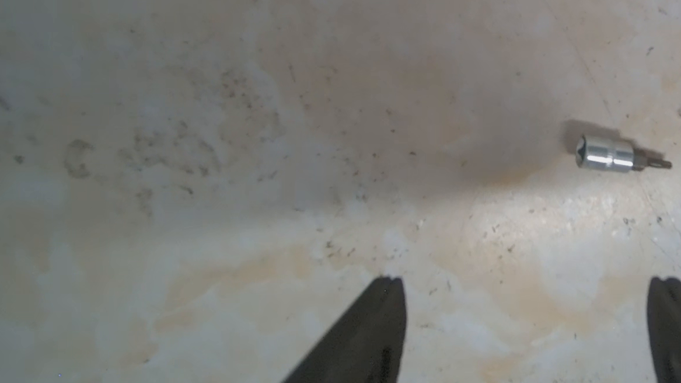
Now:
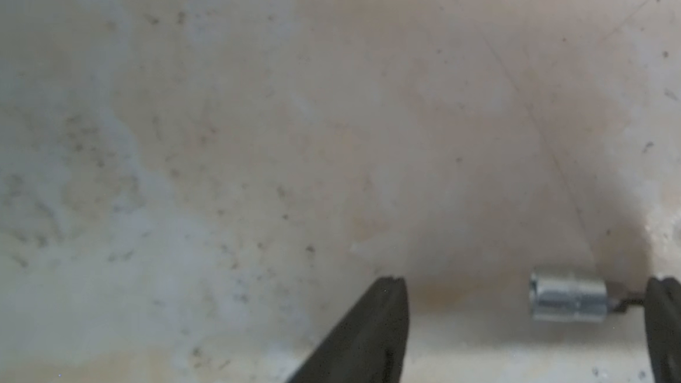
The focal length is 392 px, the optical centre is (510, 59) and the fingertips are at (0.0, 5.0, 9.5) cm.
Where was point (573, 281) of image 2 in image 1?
[611, 144]
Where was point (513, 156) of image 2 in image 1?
[556, 67]
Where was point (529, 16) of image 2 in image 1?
out of view
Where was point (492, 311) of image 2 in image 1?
[549, 184]
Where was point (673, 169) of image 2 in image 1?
[668, 64]
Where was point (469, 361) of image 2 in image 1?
[536, 223]
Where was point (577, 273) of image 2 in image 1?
[613, 140]
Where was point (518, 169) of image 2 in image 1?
[561, 76]
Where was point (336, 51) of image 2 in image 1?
[424, 2]
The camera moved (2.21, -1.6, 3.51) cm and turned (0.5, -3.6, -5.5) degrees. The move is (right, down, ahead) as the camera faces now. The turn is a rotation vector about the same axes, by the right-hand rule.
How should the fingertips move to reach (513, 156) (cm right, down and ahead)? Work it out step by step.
In image 1: (556, 67)
Lens distortion: small
With the camera's turn undone = (556, 67) rotated by (-0.5, 3.6, 5.5) degrees = (580, 76)
Parallax in y = 76 - 156 = -80 px
Pixels from centre = 76 - 59 = 17 px
Depth = (focal length * move down - pixels from centre * move ahead) / parallax = (392 * (-1.6) - 17 * 3.51) / (-80) = (-627.2 - 59.67) / (-80) = -686.87 / (-80) = 8.6 cm
Right of the camera = (x - centre x) * depth / focal length = (513 - 510) * 8.6 / 392 = 0.1 cm
Down from the camera = (y - centre y) * depth / focal length = (156 - 59) * 8.6 / 392 = 2.1 cm
Offset = (right, down, depth) - fingertips = (0.1, 2.1, 8.6) - (0.0, 5.0, 9.5) = (0.1, -2.9, -0.9) cm
Between the fingers? no
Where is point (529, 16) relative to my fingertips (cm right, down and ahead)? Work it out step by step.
In image 1: out of view, so can't triangulate
Depth by eye: about 8.8 cm
Right of the camera = (x - centre x) * depth / focal length = (529 - 510) * 8.8 / 392 = 0.4 cm
Down from the camera = (y - centre y) * depth / focal length = (16 - 59) * 8.8 / 392 = -1.0 cm
Offset = (right, down, depth) - fingertips = (0.4, -1.0, 8.8) - (0.0, 5.0, 9.5) = (0.4, -6.0, -0.7) cm
Between the fingers? no
